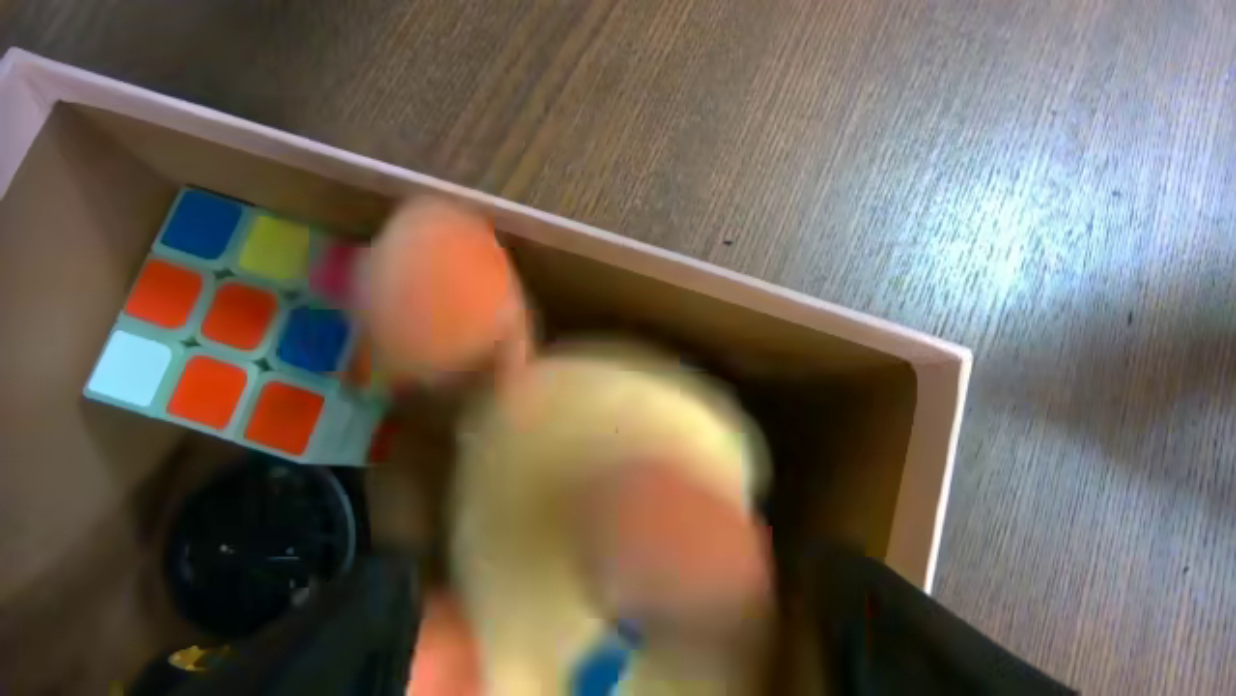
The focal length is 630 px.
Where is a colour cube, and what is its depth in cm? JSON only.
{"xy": [234, 347], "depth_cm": 14.8}
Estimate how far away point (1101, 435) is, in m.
0.218
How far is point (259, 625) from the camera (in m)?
0.168
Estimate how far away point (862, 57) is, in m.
0.244
